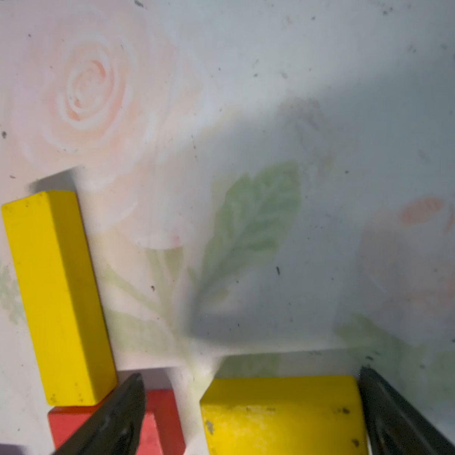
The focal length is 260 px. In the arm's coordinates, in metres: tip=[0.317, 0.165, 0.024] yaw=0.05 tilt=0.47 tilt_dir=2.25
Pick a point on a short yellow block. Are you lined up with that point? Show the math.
Short yellow block: at (284, 414)
Spot straight below the gripper: (252, 360)
Error right in the image ≈ 0.015 m
Error up in the image ≈ -0.008 m
Image right, in the arm's axes = (cos(yaw), sin(yaw)) = (cos(0.05), sin(0.05)) = (0.999, 0.050)
Image up, in the arm's axes = (-sin(yaw), cos(yaw)) = (-0.050, 0.999)
Move = error right × image right + error up × image up = 0.015 × (0.999, 0.050) + (-0.008) × (-0.050, 0.999) = (0.015, -0.007) m
Target = tip + move = (0.317, 0.165) + (0.015, -0.007) = (0.332, 0.158) m
Distance to move = √(0.015² + (-0.007)²) = 0.017 m
Lined up (within 0.02 m)? 0.017 < 0.02, so yes
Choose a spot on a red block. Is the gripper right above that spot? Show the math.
Red block: at (160, 418)
Spot straight below the gripper: (252, 360)
Error right in the image ≈ -0.037 m
Error up in the image ≈ -0.023 m
Image right, in the arm's axes = (cos(yaw), sin(yaw)) = (cos(0.05), sin(0.05)) = (0.999, 0.050)
Image up, in the arm's axes = (-sin(yaw), cos(yaw)) = (-0.050, 0.999)
Move = error right × image right + error up × image up = -0.037 × (0.999, 0.050) + (-0.023) × (-0.050, 0.999) = (-0.036, -0.025) m
Target = tip + move = (0.317, 0.165) + (-0.036, -0.025) = (0.281, 0.140) m
Distance to move = √((-0.036)² + (-0.025)²) = 0.044 m
Lined up (within 0.02 m)? 0.044 ≥ 0.02, so no
